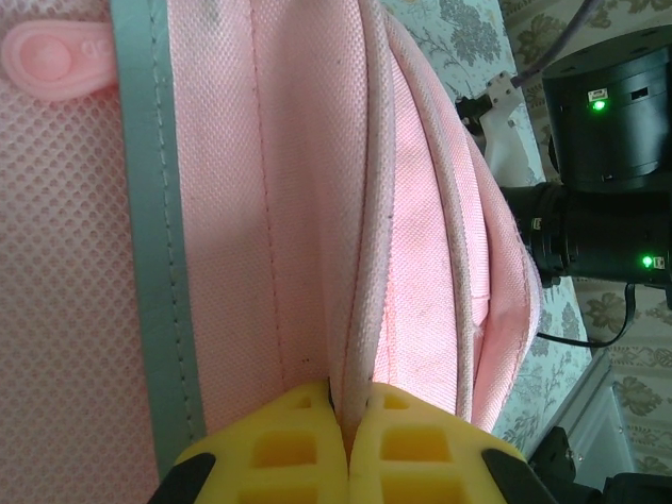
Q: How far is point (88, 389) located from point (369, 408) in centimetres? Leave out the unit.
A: 6.4
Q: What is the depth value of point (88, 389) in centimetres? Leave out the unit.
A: 9.3
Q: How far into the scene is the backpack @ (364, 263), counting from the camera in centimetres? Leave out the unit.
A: 8.0
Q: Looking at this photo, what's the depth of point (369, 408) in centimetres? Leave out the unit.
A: 7.7
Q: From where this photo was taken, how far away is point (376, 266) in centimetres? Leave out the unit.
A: 8.0
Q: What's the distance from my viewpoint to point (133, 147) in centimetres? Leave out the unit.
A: 9.3
